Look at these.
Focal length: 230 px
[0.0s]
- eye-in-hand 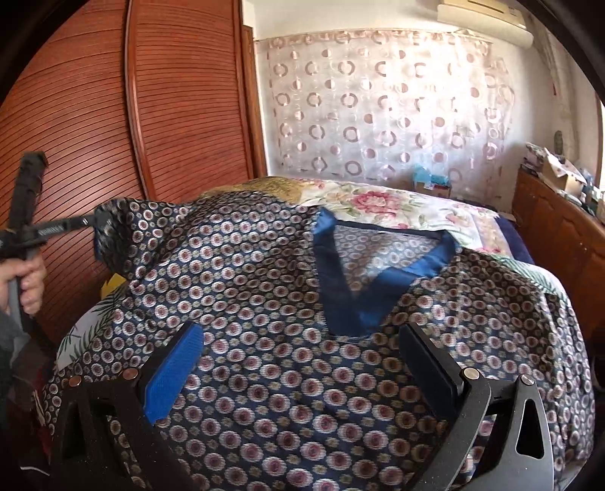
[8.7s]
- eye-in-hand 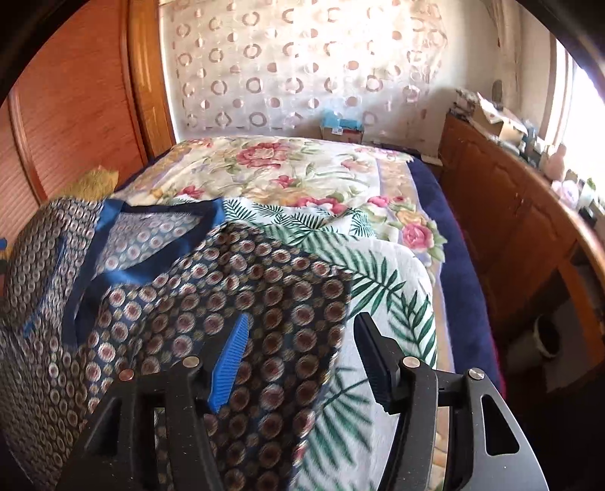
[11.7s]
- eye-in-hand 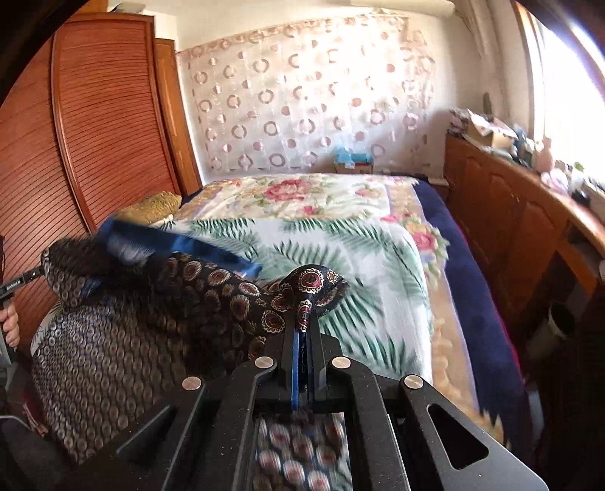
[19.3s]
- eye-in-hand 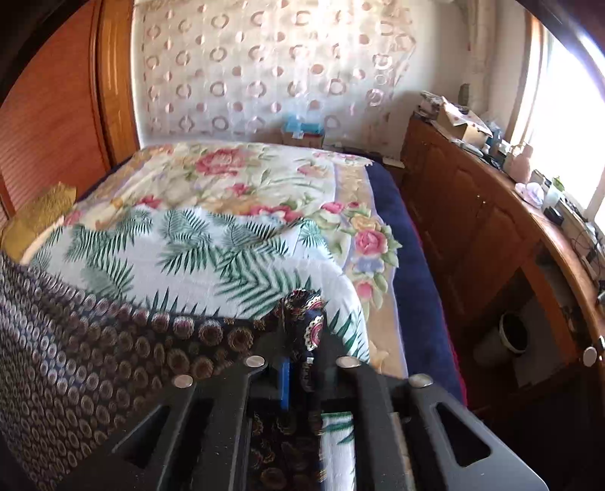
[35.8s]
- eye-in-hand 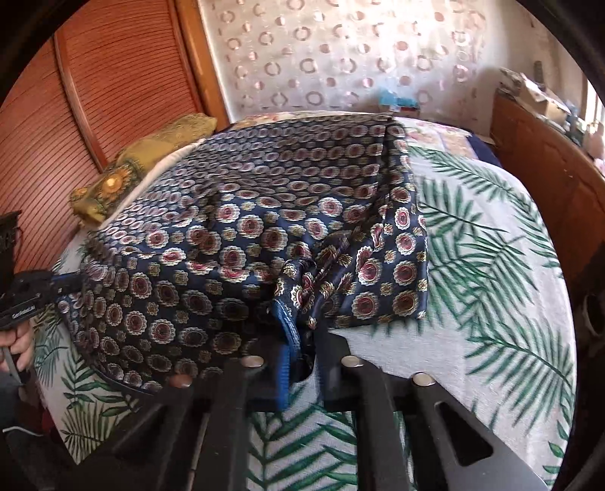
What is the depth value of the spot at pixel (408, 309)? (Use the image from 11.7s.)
about 0.227 meters
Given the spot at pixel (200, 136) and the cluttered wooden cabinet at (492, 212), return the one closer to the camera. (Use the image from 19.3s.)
the cluttered wooden cabinet at (492, 212)
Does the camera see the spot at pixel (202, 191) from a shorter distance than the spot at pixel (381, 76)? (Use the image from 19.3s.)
yes
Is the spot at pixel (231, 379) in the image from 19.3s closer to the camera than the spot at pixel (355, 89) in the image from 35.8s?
yes
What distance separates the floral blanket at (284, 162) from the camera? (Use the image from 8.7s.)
about 0.994 meters
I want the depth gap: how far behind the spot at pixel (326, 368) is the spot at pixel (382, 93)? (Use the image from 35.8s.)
about 1.380 meters
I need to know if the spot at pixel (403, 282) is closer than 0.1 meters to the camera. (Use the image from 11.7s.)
no
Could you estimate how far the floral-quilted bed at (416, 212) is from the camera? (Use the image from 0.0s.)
about 1.063 meters
